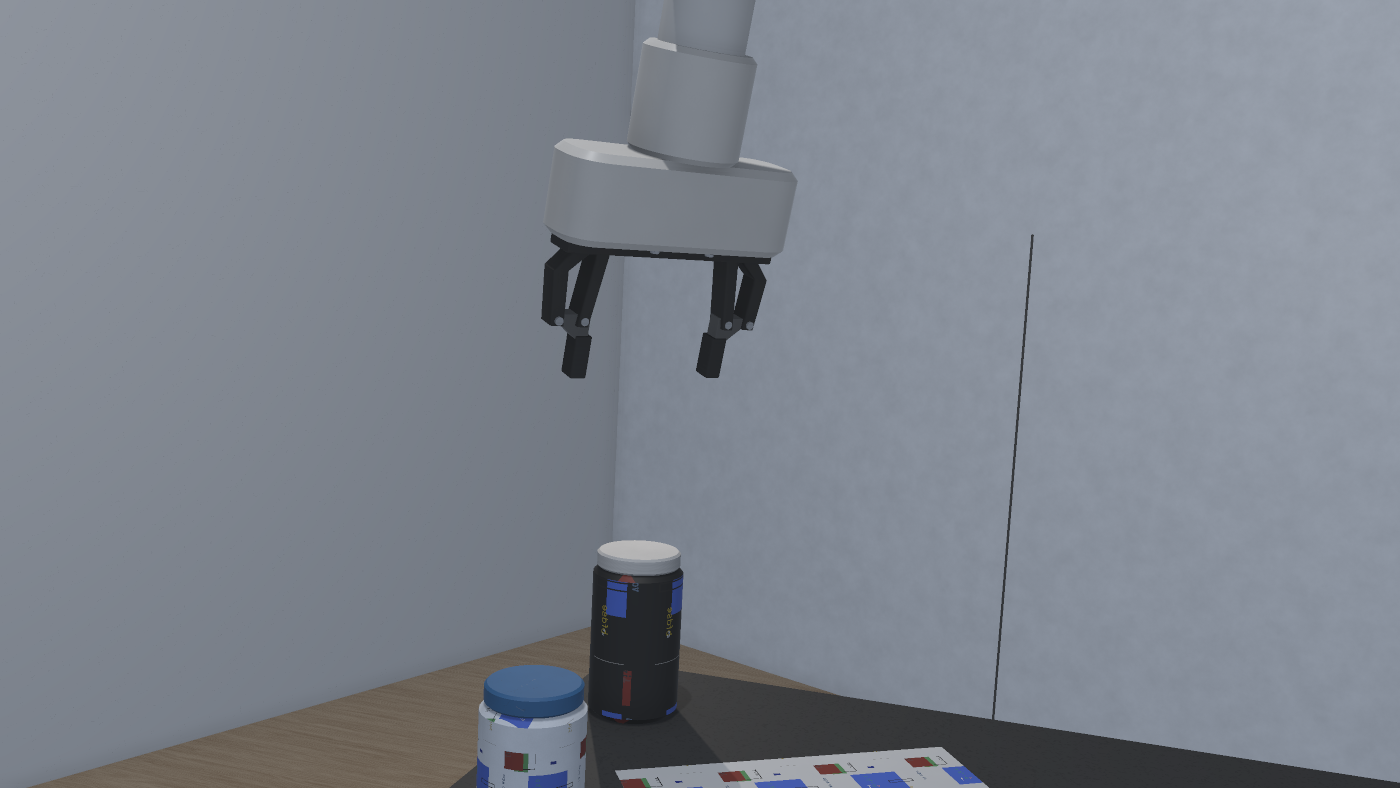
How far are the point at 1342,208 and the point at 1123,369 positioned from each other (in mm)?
633

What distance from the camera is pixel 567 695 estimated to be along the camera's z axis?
0.870m

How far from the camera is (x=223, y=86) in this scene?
311.0 centimetres

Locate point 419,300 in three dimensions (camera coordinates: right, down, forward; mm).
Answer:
(-826, -275, 3648)

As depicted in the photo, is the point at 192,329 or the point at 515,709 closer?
the point at 515,709

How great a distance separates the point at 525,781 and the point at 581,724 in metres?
0.054

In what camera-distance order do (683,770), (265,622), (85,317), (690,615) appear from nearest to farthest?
(683,770) → (85,317) → (265,622) → (690,615)

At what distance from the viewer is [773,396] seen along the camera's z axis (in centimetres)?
391.7

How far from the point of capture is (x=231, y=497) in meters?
3.256

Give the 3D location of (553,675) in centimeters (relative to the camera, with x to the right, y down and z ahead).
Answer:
(-10.7, 20.6, 90.5)

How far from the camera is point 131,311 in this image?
9.832 ft

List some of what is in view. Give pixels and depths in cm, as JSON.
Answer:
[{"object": "jar", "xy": [532, 729], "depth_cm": 85.6}]

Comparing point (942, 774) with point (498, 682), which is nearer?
point (498, 682)

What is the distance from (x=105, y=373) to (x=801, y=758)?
245.8 cm

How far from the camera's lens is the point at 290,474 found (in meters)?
3.384

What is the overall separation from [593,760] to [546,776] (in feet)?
0.586

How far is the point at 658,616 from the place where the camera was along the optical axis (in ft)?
3.631

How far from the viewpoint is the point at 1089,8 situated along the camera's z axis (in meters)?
3.193
